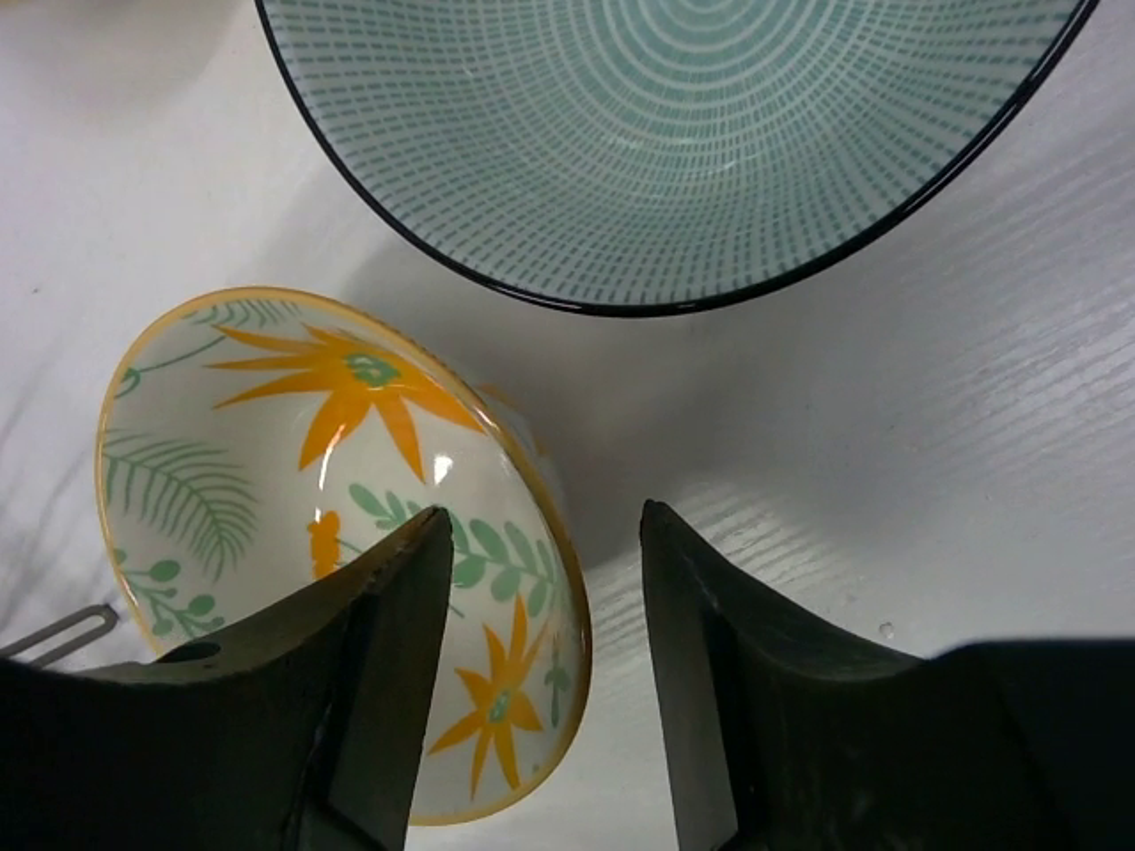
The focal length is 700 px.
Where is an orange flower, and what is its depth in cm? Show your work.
Location: (502, 708)
Edges: (469, 789), (526, 615)
Apparent size = sqrt((526 - 469)^2 + (789 - 615)^2) = 183 px
Real size: about 4.0 cm
Depth = focal length * real size / apparent size = 700 * 4.0 / 183 = 15.3 cm
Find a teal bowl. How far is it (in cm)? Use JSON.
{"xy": [621, 158], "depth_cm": 12.5}
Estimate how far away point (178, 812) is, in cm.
5.2
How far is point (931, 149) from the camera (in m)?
0.08
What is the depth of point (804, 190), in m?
0.10
